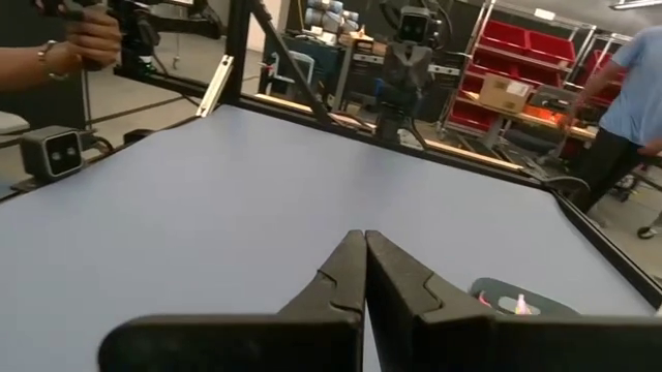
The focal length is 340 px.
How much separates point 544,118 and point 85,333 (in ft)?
10.784

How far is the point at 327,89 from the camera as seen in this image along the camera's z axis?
271.8 centimetres

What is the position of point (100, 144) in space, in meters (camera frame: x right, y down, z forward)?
(-0.305, -0.057, 0.435)

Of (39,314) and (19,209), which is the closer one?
(39,314)

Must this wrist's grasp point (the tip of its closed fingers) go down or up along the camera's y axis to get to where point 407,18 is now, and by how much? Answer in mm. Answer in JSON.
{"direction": "up", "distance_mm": 286}

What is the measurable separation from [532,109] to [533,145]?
0.660m

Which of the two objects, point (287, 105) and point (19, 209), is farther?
point (287, 105)

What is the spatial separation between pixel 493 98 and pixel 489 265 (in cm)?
267.4

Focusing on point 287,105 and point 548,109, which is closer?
point 287,105

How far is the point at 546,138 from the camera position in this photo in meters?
3.391

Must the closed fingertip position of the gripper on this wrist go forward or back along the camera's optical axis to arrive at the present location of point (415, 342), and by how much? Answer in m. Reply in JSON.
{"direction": "back", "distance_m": 0.050}

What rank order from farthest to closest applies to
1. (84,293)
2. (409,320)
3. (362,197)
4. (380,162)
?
(380,162) > (362,197) > (84,293) > (409,320)

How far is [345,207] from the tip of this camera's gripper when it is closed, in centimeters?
34.8

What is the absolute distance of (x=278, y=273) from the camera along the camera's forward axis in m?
0.315

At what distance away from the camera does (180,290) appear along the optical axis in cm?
27.0

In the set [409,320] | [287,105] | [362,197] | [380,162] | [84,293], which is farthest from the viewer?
[287,105]

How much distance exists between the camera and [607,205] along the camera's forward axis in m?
3.435

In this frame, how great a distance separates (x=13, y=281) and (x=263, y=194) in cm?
24.7

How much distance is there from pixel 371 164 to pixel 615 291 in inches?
15.43

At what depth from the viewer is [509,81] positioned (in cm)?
262.1

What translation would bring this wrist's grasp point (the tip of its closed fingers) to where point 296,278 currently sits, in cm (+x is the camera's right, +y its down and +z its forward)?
(-4.6, 6.7, 20.5)

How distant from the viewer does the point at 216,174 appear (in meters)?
0.455

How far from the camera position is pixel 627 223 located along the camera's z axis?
3098 mm

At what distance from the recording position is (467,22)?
3.902 m

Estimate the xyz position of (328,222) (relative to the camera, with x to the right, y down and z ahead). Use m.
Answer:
(-0.007, 0.043, 0.412)

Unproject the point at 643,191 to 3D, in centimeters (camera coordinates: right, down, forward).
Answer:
(319.5, 4.1, 342.4)

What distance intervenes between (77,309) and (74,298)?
1.2 centimetres
